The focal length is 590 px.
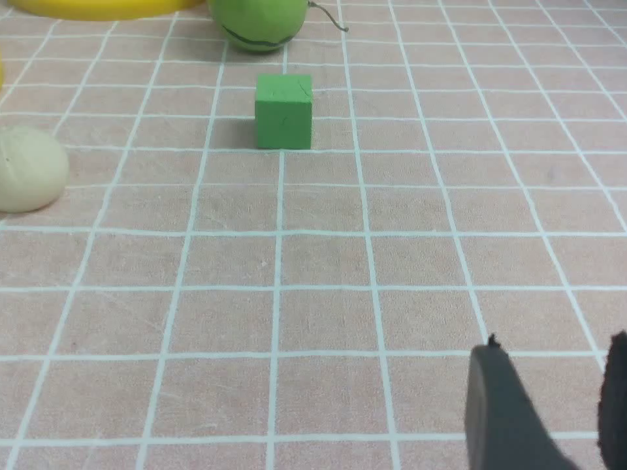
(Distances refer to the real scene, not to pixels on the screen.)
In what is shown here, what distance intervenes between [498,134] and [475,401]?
32.6 centimetres

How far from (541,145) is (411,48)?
0.150 m

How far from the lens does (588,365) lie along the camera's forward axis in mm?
258

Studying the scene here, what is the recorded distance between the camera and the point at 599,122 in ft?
1.321

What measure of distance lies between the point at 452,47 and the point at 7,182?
34.3 cm

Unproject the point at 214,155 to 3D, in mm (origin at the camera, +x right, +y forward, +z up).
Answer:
(-61, 367, 49)

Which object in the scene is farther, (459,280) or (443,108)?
(443,108)

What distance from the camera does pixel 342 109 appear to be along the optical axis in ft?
1.340

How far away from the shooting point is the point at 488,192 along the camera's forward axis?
34.5 centimetres

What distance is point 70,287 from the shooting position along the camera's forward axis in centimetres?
28.8

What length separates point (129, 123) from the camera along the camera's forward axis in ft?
1.287

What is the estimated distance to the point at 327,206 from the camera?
33.4cm

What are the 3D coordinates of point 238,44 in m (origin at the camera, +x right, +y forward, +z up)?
(-0.056, 0.450, 0.143)

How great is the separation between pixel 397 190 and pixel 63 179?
18.6cm

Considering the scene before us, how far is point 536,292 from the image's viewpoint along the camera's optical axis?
0.289 metres

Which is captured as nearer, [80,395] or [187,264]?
[80,395]

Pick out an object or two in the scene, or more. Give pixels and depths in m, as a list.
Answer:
- bun (15,169): 0.306 m

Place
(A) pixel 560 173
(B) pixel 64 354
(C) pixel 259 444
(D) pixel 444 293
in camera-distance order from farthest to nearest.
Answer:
(A) pixel 560 173 > (D) pixel 444 293 > (B) pixel 64 354 > (C) pixel 259 444
